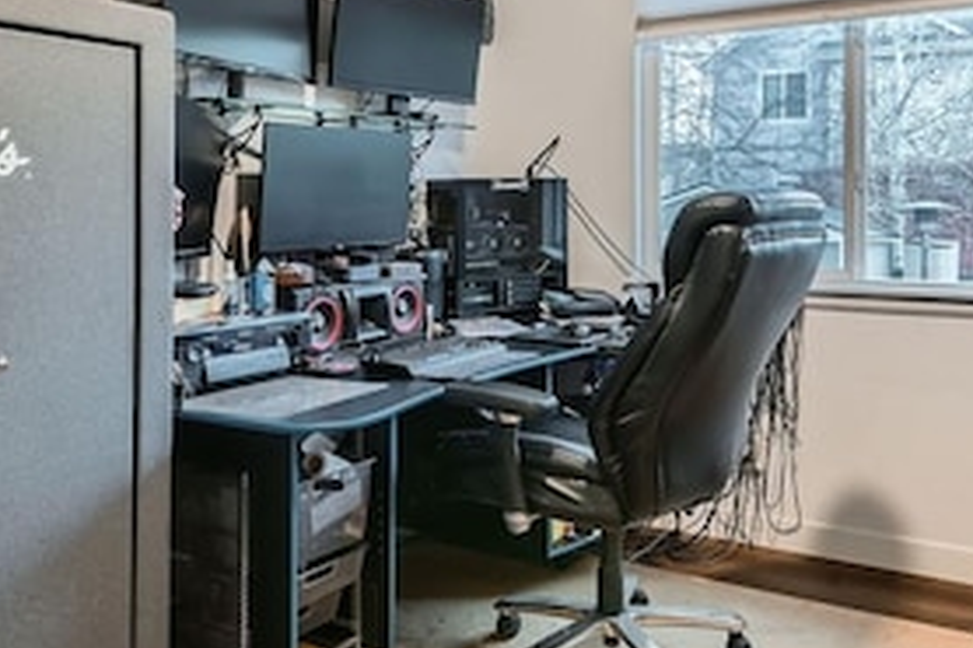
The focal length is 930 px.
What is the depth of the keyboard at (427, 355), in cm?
238.7
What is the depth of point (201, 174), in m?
2.26
